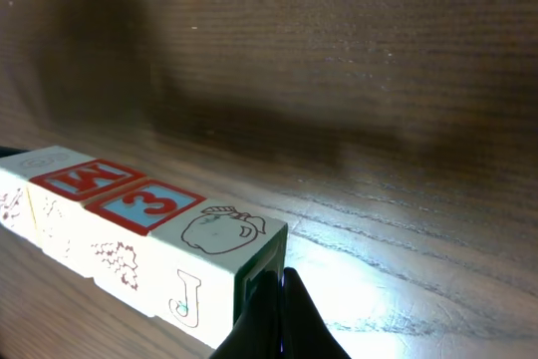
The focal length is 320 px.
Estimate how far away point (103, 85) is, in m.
0.21
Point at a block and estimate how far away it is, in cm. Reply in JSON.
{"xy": [207, 243], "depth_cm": 9.3}
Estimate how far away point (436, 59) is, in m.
0.13
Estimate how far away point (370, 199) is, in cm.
14.6
